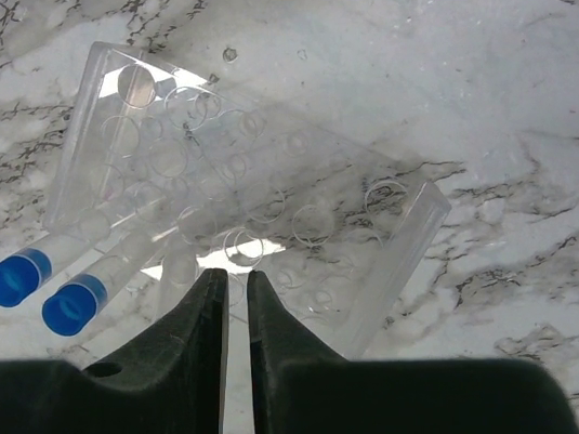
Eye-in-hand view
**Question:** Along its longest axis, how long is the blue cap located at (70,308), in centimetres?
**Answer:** 1.8 cm

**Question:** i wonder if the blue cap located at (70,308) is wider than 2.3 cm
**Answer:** no

